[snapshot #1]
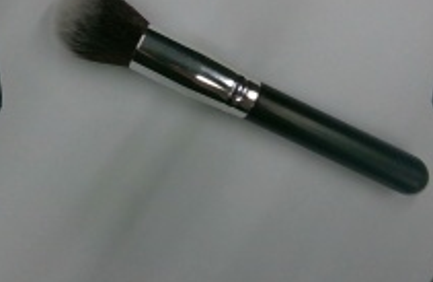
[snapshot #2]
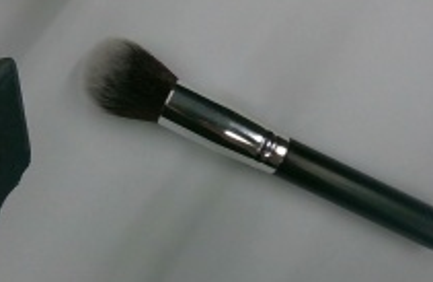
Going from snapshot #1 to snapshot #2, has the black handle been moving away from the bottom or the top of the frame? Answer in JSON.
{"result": "the top"}
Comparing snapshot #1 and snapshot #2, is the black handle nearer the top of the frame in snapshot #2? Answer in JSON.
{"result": "no"}
